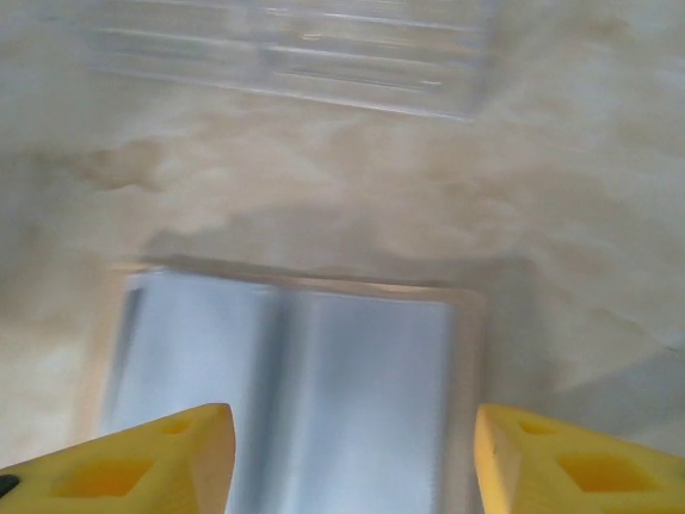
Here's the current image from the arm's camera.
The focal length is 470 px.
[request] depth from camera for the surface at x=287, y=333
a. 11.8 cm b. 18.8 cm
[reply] b
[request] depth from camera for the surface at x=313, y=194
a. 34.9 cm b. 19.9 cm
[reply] b
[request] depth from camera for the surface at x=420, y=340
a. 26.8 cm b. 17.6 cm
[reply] b
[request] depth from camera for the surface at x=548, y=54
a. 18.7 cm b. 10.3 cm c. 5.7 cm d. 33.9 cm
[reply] a
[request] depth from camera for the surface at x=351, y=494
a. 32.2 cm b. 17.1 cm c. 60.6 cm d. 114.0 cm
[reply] b
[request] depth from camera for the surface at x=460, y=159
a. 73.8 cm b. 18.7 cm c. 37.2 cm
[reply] b
